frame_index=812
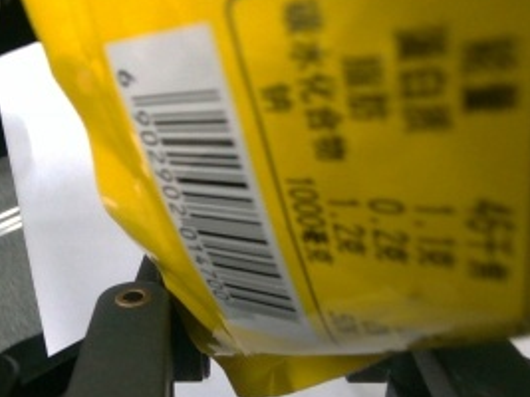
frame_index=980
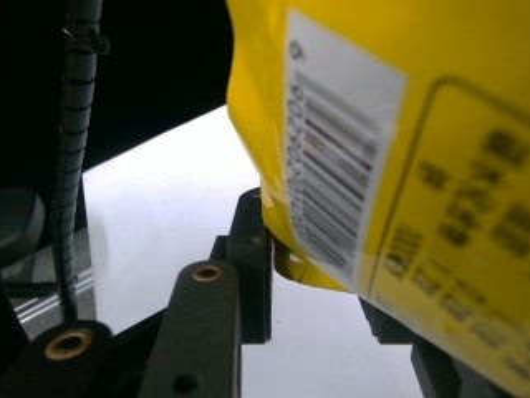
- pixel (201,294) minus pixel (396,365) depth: -11.6 centimeters
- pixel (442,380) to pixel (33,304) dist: 145.4 centimeters
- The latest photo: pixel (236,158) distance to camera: 35.5 centimeters
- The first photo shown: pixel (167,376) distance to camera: 6.0 centimeters
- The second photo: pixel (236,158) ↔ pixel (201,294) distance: 29.3 centimeters
